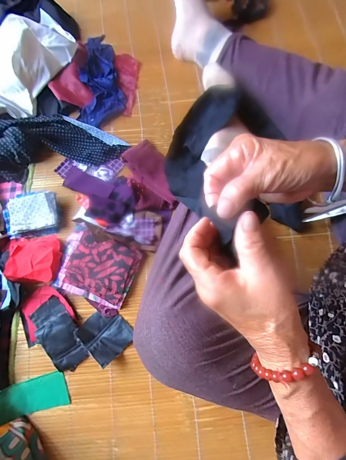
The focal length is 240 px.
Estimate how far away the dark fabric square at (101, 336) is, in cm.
38.8
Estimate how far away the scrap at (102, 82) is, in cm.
52.6
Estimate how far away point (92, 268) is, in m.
0.40
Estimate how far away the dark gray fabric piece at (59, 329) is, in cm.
38.7
